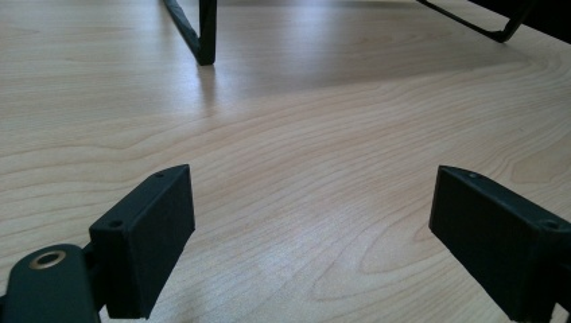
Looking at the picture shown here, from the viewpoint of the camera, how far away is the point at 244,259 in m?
0.150

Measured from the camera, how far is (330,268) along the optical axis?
0.154 meters

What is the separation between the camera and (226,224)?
16.3 cm

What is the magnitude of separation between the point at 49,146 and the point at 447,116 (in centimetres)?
33.1

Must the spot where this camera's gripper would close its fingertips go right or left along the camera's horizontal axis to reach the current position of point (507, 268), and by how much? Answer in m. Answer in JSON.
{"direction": "right", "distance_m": 0.044}

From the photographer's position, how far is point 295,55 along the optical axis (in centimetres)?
33.5

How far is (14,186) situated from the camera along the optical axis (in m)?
0.157

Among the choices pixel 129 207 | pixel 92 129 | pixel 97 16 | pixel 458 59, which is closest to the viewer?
pixel 129 207

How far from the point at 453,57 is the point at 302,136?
0.315 meters

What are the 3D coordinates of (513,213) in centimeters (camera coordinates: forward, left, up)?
(6.8, -5.4, -1.2)

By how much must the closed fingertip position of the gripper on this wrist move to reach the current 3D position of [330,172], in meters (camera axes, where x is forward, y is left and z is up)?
(0.093, -0.022, 0.000)

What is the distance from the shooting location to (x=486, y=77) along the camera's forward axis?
380 millimetres

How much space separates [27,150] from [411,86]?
1.122 feet

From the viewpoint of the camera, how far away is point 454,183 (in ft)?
0.292

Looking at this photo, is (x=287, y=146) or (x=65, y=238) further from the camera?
(x=287, y=146)

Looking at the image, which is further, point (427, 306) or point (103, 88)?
point (103, 88)

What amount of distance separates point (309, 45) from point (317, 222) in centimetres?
26.4

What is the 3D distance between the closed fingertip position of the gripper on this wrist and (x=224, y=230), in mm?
70

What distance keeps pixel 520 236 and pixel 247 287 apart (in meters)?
0.112

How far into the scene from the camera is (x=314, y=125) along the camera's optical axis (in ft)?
0.801

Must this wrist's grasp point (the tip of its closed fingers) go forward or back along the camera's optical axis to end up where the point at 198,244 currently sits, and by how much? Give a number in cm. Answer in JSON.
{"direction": "forward", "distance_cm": 3.8}

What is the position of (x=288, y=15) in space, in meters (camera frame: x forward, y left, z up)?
(0.429, -0.005, 0.216)

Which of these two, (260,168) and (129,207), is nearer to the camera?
(129,207)

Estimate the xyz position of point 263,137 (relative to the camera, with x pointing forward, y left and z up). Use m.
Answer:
(0.222, 0.017, 0.018)

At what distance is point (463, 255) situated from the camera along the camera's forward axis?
86 mm

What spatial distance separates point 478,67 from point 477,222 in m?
0.409

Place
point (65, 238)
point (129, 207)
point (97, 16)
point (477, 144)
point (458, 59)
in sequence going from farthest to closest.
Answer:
1. point (458, 59)
2. point (97, 16)
3. point (477, 144)
4. point (65, 238)
5. point (129, 207)
